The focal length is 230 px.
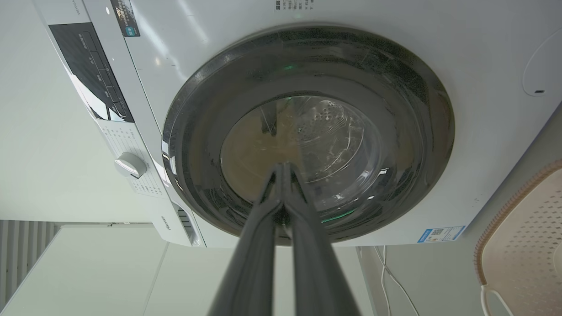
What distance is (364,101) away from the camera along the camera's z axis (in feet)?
1.07

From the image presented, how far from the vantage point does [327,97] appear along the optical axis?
325 millimetres

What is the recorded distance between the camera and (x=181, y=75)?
0.33 m

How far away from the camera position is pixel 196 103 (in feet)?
1.07

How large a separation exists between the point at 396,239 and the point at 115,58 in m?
0.71

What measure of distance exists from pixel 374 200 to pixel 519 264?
0.28 meters

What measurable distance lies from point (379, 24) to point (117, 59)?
1.246 ft

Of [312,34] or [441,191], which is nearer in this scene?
[312,34]

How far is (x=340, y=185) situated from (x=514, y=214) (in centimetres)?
29.8

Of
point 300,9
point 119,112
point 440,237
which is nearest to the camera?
point 300,9

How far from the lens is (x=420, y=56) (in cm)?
32.4

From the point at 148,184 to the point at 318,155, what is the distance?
1.234 ft

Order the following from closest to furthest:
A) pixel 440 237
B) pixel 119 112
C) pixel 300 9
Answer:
pixel 300 9
pixel 119 112
pixel 440 237

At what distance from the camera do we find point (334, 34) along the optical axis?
0.927ft

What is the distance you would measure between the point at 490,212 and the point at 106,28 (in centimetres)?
84.7

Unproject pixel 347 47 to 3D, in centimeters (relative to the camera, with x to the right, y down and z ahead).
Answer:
(8.3, -14.0, 28.5)

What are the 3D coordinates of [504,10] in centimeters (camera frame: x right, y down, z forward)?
(30.8, -20.4, 29.5)

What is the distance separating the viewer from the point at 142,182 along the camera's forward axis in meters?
0.49

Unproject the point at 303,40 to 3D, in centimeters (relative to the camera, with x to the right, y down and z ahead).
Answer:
(2.7, -14.6, 28.1)

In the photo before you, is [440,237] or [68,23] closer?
[68,23]

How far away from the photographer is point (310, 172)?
0.50 m

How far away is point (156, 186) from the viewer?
0.49 m

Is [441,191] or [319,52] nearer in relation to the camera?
[319,52]
